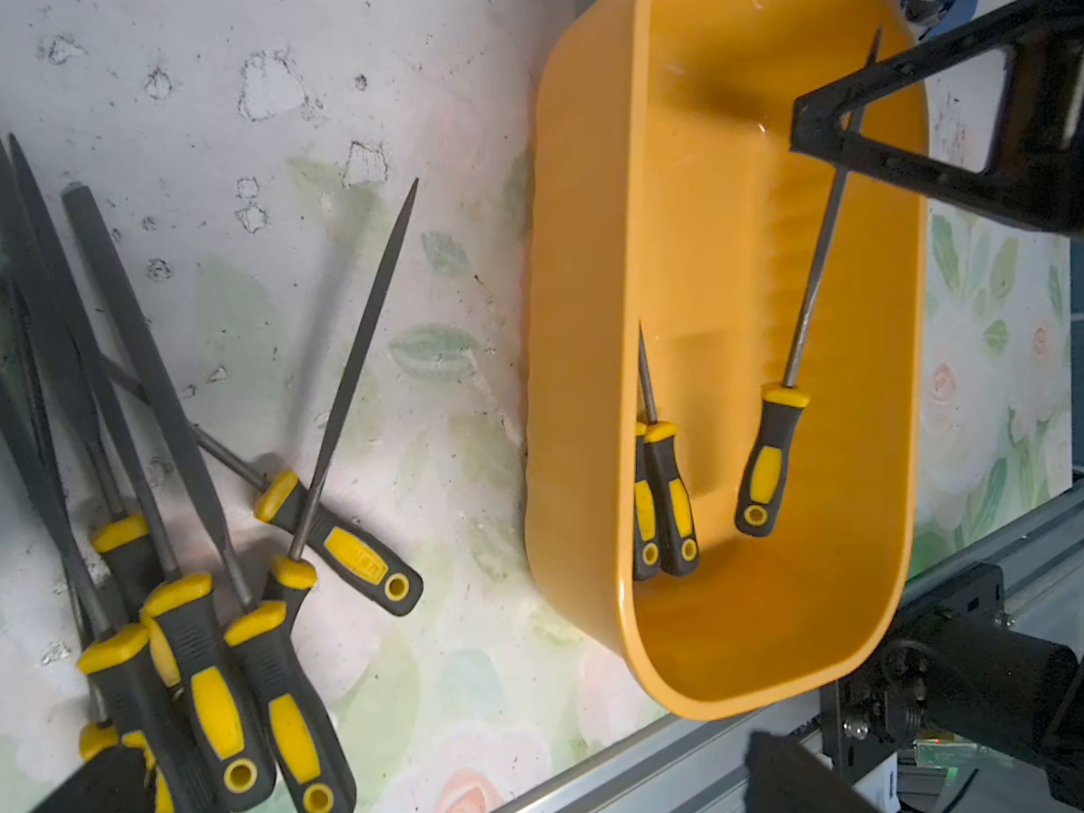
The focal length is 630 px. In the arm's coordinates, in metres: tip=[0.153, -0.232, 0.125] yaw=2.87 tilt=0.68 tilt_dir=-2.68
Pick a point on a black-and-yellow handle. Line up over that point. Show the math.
Black-and-yellow handle: pixel (767, 465)
Spot straight below the gripper: (260, 545)
Offset right in the picture ≈ 0.192 m
Offset up in the picture ≈ 0.012 m
Picture right, in the arm's axes = (cos(yaw), sin(yaw)) = (cos(2.87), sin(2.87)) = (-0.963, 0.268)
Picture up, in the arm's axes = (-sin(yaw), cos(yaw)) = (-0.268, -0.963)
Move = offset right * picture right + offset up * picture up = 0.192 * (-0.963, 0.268) + 0.012 * (-0.268, -0.963) = (-0.188, 0.040) m
Goal = tip + move = (0.153, -0.232) + (-0.188, 0.040) = (-0.035, -0.192) m
Length of the move = sqrt((-0.188)^2 + 0.040^2) = 0.192 m
Lined up before moving (within 0.02 m)? 0.192 >= 0.02, so no
